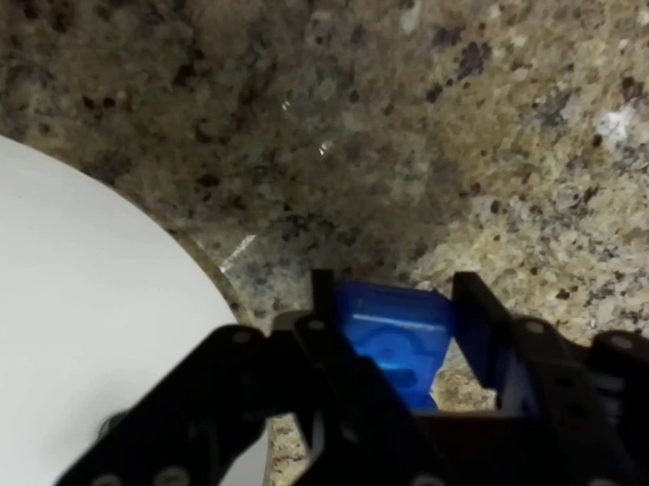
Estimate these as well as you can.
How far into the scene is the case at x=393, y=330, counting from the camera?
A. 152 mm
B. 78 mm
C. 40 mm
A. 152 mm

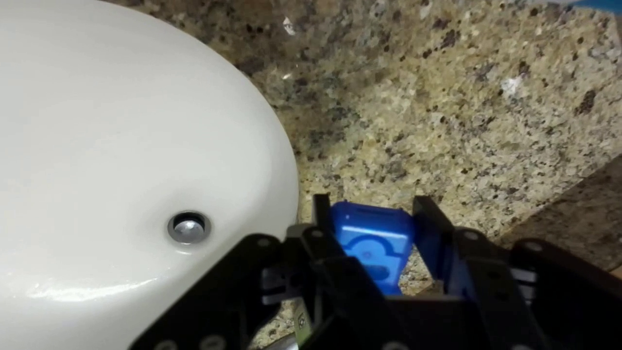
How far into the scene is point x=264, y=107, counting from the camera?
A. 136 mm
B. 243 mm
B. 243 mm

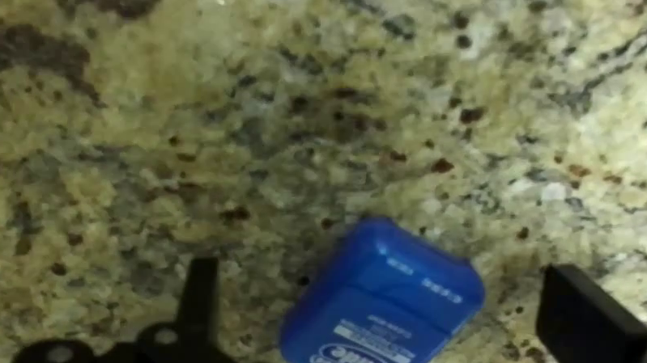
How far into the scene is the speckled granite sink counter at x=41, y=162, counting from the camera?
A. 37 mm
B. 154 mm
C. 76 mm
B. 154 mm

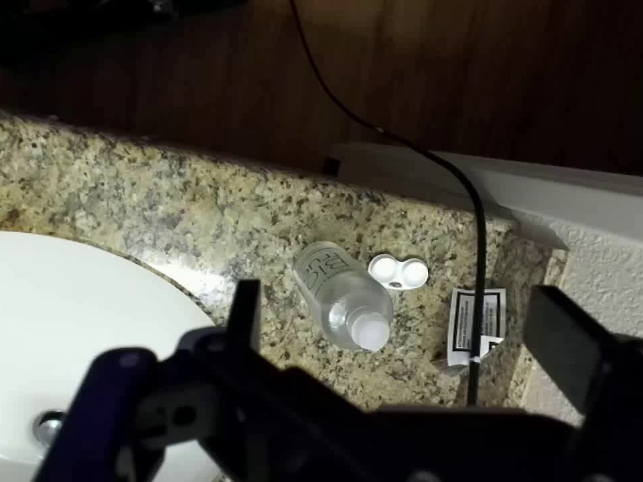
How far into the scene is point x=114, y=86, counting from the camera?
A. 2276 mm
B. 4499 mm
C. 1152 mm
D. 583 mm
C. 1152 mm

